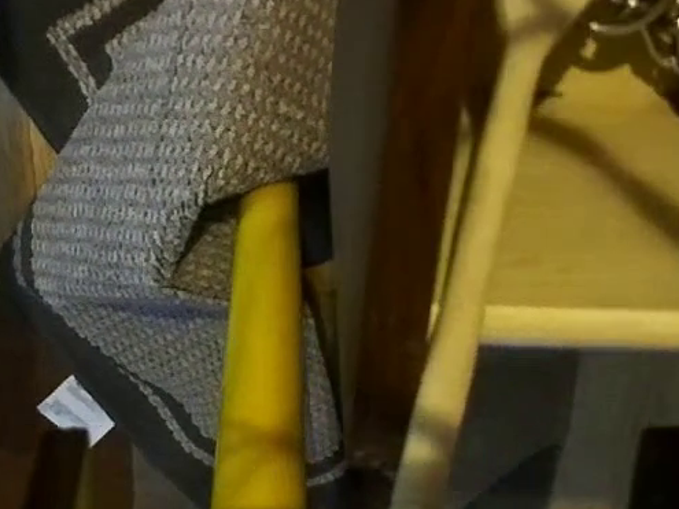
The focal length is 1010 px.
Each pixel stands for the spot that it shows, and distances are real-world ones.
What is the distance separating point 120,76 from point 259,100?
0.625 feet

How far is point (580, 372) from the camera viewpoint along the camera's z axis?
1403mm

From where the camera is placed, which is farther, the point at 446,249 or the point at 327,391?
the point at 327,391

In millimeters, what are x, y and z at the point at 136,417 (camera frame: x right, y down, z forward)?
(-287, 231, 1392)

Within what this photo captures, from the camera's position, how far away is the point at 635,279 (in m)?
0.281

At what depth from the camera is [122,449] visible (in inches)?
57.20

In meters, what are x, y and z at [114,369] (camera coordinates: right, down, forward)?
(-0.300, 0.153, 1.315)

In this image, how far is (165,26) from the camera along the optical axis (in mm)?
1066

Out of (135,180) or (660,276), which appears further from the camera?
(135,180)

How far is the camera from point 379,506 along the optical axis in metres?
1.504

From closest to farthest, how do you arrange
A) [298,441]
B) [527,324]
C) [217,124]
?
[527,324]
[298,441]
[217,124]

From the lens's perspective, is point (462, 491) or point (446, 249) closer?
point (446, 249)

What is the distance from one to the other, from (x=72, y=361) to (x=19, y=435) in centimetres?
21.2

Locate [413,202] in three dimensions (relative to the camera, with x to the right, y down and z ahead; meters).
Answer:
(0.015, -0.011, 0.219)

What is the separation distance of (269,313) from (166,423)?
2.092 feet

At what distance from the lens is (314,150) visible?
1056mm

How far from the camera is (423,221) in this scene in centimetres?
22.2

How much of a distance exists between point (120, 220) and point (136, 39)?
0.210 meters

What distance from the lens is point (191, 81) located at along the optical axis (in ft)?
3.331

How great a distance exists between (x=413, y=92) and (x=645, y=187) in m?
0.147

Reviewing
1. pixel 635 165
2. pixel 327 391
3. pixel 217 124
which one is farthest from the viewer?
pixel 327 391

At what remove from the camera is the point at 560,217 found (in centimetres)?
30.9

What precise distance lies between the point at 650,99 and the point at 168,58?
73.4 cm
